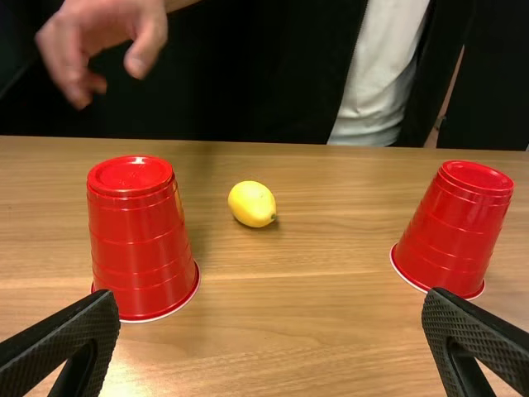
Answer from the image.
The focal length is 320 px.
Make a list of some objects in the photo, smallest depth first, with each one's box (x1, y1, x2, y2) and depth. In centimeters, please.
red plastic cup: [87, 155, 200, 323], 24.2 cm
red plastic cup: [390, 160, 514, 299], 28.1 cm
yellow lemon: [228, 181, 276, 227], 36.1 cm

